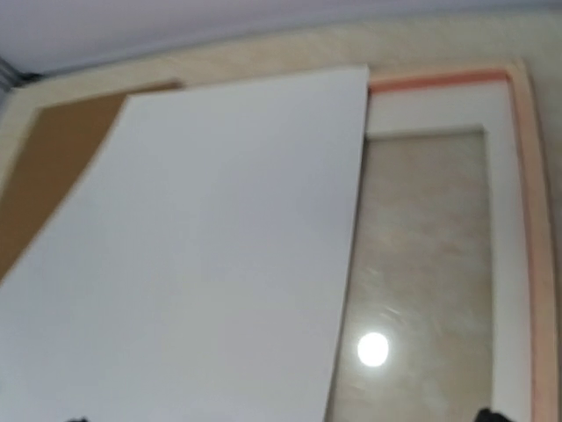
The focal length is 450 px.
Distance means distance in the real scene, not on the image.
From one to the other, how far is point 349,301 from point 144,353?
0.641ft

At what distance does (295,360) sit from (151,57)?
1.561 ft

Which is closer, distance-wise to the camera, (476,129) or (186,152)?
(476,129)

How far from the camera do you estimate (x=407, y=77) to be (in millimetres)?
399

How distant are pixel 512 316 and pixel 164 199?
1.133 ft

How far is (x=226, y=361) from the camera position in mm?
356

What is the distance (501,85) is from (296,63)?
22.0cm

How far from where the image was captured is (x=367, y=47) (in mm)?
453

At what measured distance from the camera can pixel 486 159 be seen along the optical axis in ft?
1.12

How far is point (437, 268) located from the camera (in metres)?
0.32

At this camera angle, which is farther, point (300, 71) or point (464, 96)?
point (300, 71)

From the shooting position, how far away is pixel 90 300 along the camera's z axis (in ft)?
1.47

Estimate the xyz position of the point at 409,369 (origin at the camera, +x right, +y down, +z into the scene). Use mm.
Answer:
(94, 111, 298)

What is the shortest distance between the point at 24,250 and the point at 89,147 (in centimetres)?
16.1

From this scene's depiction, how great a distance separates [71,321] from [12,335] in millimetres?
104

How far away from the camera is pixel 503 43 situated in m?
0.39

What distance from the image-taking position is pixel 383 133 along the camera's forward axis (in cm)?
39.0

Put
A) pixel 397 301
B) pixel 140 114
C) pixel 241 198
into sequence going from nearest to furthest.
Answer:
pixel 397 301
pixel 241 198
pixel 140 114

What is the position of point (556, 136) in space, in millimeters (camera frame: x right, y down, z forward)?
(230, -61, 329)

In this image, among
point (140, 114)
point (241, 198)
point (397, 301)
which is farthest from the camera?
point (140, 114)

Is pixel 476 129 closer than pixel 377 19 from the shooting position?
Yes

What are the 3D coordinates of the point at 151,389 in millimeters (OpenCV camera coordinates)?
(-110, 157, 371)

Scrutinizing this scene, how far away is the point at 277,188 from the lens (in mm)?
411
